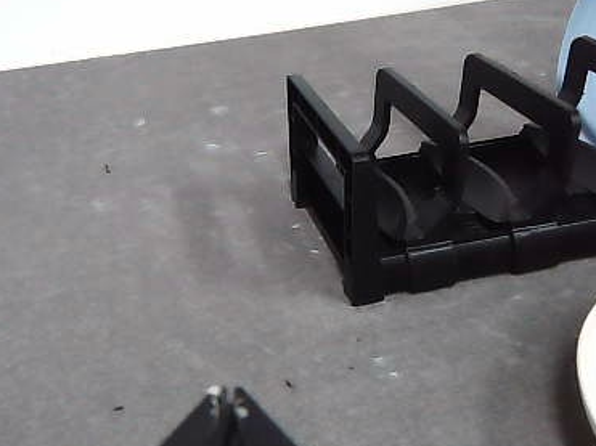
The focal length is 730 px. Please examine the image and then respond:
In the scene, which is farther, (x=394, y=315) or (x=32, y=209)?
(x=32, y=209)

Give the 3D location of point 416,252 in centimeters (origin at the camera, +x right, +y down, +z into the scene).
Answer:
(5.7, 1.5, 35.7)

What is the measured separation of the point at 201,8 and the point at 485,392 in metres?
0.561

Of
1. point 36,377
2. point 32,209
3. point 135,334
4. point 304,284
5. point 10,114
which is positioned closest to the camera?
point 36,377

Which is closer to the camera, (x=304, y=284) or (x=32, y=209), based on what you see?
(x=304, y=284)

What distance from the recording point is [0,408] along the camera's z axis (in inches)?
11.72

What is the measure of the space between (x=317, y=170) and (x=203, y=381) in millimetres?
142

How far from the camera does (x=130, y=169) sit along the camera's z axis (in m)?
0.501

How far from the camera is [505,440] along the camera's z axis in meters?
0.278

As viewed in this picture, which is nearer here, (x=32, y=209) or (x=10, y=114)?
(x=32, y=209)

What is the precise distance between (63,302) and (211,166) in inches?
6.66

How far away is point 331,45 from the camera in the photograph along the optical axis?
72.0cm

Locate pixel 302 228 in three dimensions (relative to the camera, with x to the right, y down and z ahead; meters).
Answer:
(0.003, 0.003, 0.422)

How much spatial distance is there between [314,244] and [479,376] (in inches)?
5.03

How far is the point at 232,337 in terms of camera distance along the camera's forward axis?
0.336 metres

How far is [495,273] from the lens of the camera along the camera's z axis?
373 mm

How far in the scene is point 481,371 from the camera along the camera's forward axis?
31.2 cm

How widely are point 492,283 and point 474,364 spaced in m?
0.064

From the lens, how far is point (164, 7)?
0.740 m

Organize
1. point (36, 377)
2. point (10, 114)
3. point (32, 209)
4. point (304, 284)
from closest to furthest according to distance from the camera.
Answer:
1. point (36, 377)
2. point (304, 284)
3. point (32, 209)
4. point (10, 114)

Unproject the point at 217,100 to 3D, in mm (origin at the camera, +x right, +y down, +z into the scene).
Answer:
(-67, -102, 611)

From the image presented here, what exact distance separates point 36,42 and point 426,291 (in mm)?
528

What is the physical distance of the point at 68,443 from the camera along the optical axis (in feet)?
0.917
